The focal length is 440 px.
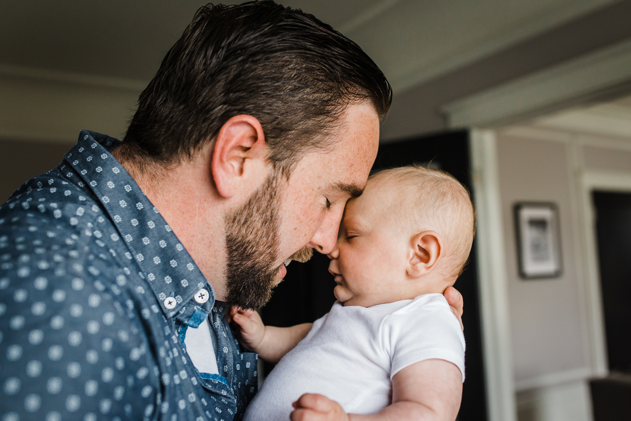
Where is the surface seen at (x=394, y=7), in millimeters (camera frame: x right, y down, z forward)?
(442, -1134, 2479)

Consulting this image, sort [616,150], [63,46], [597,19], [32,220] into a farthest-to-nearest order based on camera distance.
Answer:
[616,150]
[63,46]
[597,19]
[32,220]

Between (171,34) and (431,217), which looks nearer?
(431,217)

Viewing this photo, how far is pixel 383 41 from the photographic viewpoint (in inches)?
94.0

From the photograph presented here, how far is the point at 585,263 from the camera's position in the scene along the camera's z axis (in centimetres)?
491

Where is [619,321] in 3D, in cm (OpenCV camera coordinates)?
(346, 126, 504)

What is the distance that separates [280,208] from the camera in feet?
2.25

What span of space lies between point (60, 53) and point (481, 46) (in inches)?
113

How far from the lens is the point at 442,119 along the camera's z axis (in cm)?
316

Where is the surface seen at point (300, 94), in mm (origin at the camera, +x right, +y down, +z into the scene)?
(-23, -176, 671)

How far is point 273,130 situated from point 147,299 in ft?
0.97

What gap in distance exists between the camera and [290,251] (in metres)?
0.73

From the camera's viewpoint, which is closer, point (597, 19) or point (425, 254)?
point (425, 254)

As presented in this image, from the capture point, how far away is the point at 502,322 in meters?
2.73

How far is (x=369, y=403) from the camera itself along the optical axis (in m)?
0.68

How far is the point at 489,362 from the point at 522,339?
2.20 metres

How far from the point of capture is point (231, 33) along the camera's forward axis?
65 centimetres

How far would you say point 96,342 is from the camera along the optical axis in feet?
1.36

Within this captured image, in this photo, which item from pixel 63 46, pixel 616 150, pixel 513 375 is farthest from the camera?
pixel 616 150

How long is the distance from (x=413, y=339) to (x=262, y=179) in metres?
0.34

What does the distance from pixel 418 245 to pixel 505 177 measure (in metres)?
4.31

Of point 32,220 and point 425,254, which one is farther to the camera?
point 425,254

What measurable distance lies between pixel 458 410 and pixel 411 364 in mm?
93
